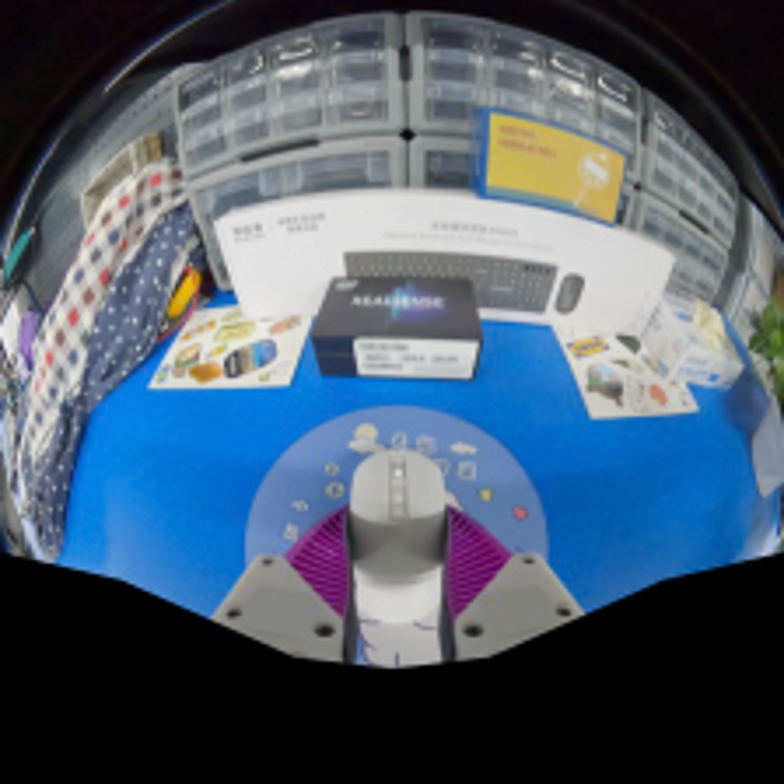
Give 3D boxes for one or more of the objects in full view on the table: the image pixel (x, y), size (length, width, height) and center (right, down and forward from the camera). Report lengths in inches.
- black RealSense box: [369, 327]; [5.6, 3.5, 2.2]; [0.2, -2.3, 11.2] in

